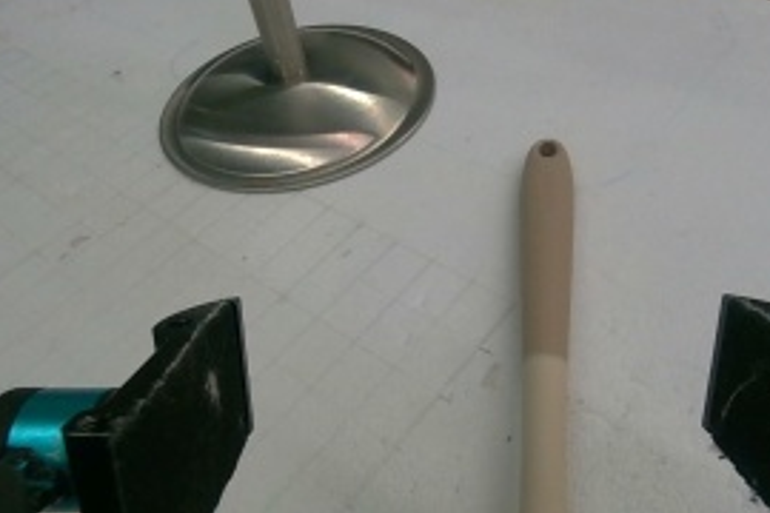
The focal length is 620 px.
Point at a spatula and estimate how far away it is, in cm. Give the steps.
Location: (548, 397)
Endpoints: (522, 396), (567, 396)
Span in the image = 567 - 522 = 45 px
True span ~ 1.4 cm
Distance = focal length * true span / span in the image = 620 * 1.4 / 45 = 19.3 cm
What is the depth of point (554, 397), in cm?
18.8
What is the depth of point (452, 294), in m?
0.239
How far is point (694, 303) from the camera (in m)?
0.224
